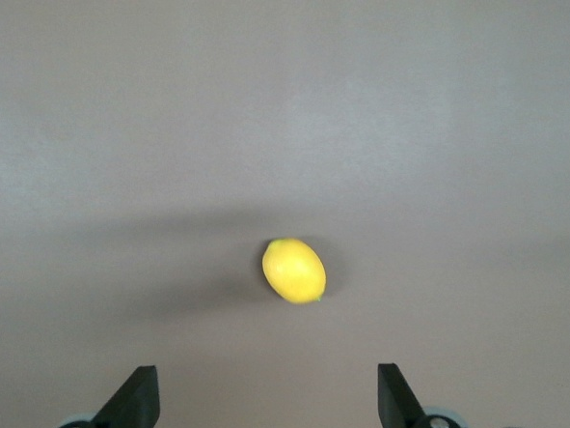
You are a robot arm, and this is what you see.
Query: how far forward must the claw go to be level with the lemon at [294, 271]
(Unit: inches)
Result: 9.4 inches along the approach axis.
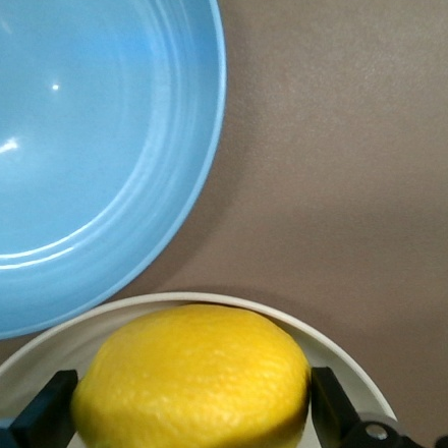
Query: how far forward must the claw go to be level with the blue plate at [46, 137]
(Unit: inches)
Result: 0.5 inches along the approach axis.
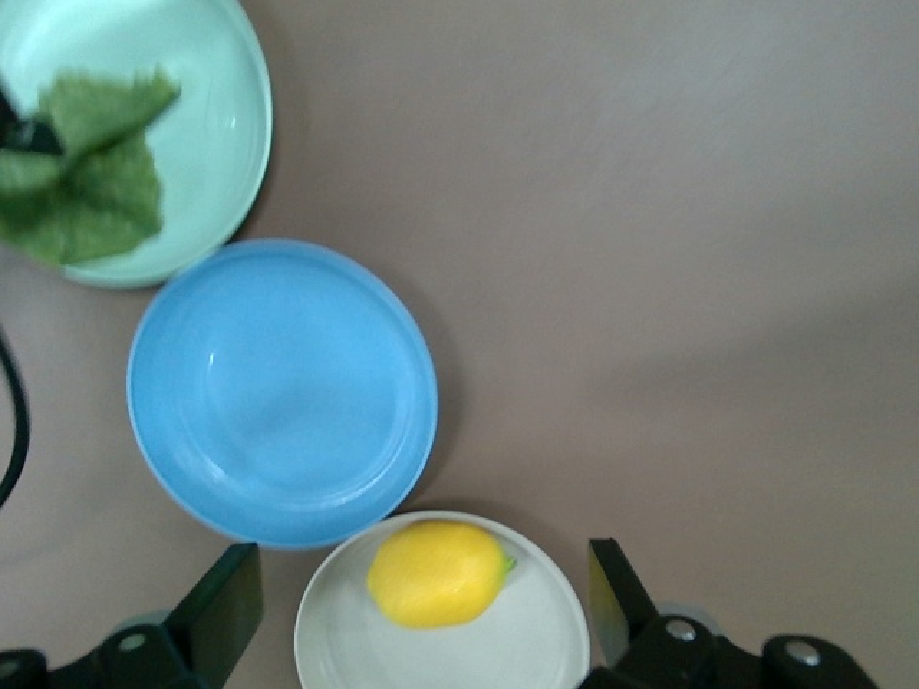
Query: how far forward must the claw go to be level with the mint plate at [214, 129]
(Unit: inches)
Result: 8.4 inches along the approach axis.
